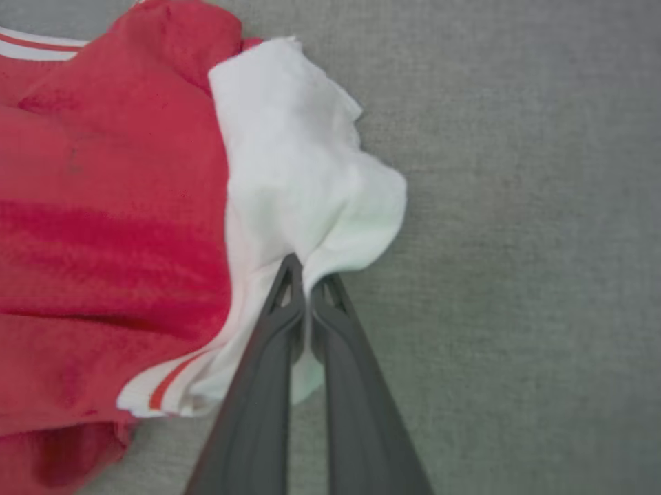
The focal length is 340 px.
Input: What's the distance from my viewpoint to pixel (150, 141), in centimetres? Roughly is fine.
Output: 15 cm
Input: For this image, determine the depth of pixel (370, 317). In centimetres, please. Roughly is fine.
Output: 13 cm
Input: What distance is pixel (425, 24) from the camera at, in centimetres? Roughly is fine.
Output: 16 cm
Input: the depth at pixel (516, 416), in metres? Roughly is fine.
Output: 0.13 m
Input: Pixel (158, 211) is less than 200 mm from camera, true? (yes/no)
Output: yes
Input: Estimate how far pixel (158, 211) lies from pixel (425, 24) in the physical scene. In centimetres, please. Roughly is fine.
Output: 15 cm
